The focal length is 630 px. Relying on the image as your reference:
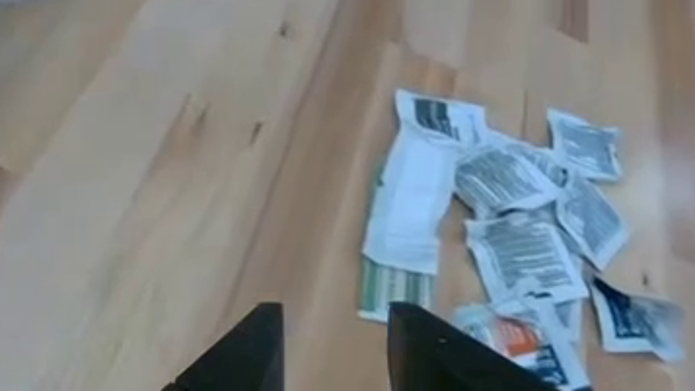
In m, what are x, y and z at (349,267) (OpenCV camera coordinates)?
(0.000, 0.033, 0.284)

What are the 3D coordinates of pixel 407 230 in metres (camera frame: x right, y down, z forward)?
(0.027, 0.017, 0.301)

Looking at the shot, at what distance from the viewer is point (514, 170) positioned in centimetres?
34.1

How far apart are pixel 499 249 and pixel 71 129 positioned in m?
0.209

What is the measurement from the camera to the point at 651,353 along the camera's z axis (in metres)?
0.313

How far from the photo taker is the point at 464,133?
344 millimetres

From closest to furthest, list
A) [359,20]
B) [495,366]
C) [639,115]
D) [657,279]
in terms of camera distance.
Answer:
[495,366] → [657,279] → [359,20] → [639,115]

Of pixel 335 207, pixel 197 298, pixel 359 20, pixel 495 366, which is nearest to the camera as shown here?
pixel 495 366

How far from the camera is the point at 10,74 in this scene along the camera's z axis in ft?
0.910

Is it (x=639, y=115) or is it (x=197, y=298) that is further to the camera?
(x=639, y=115)

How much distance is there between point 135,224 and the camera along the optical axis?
259 mm

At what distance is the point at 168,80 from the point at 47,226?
99 millimetres

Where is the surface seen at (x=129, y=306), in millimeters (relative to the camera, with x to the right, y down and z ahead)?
(-86, 44, 239)

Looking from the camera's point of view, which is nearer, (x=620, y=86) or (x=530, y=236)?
(x=530, y=236)

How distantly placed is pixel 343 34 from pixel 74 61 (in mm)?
152

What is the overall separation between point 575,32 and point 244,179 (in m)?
0.280

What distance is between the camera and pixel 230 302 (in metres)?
0.254

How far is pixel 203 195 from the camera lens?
0.279 metres

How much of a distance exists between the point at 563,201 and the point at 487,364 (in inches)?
10.91

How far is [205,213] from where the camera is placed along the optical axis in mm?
274

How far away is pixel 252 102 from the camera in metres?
0.319

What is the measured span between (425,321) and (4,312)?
186mm
